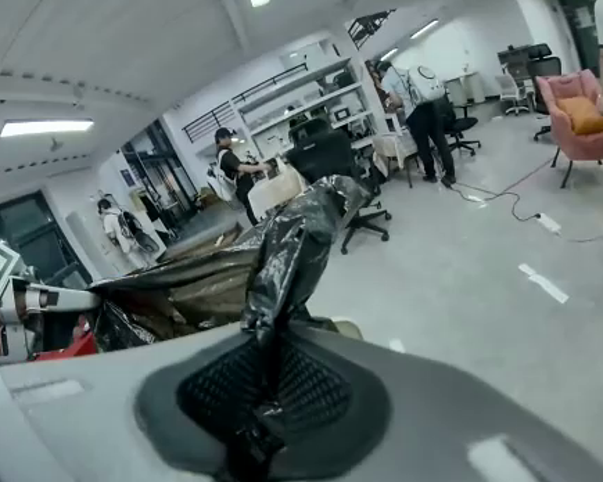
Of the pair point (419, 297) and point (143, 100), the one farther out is point (143, 100).
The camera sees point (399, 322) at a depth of 113 cm.
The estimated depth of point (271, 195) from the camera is 223 cm.
